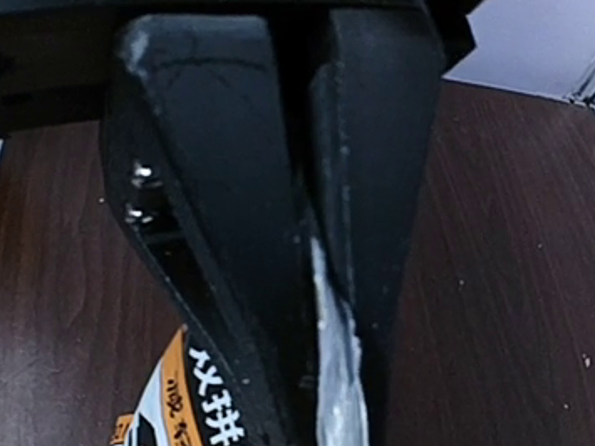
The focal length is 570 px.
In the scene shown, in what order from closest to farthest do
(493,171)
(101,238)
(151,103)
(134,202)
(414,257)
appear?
1. (151,103)
2. (134,202)
3. (101,238)
4. (414,257)
5. (493,171)

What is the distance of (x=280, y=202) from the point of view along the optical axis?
7.6cm

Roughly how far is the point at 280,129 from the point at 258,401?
42 mm

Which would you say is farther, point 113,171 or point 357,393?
point 113,171

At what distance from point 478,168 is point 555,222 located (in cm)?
10.0

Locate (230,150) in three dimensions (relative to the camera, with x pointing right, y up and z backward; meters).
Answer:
(-0.009, 0.009, -0.073)

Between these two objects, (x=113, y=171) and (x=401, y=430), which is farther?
(x=401, y=430)

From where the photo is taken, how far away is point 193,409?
0.128 m

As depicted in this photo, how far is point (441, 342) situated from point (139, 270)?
0.248 meters

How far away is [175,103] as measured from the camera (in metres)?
0.069

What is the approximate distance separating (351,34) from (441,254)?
0.441m

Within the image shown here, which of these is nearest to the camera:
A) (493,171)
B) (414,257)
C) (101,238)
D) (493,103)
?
(101,238)

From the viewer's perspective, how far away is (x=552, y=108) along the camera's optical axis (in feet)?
2.212

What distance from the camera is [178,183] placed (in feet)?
0.235

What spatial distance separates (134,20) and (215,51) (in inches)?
0.46

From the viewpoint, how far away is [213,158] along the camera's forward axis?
0.237 feet

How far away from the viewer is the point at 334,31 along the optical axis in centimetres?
7.9

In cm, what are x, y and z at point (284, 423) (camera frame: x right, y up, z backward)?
(-0.2, -2.9, -8.0)

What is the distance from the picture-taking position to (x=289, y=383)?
0.259ft

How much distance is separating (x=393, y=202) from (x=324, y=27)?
0.092ft

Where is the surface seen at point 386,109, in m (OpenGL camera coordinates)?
(0.013, 0.017, -0.082)

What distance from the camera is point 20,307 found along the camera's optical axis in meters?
0.395
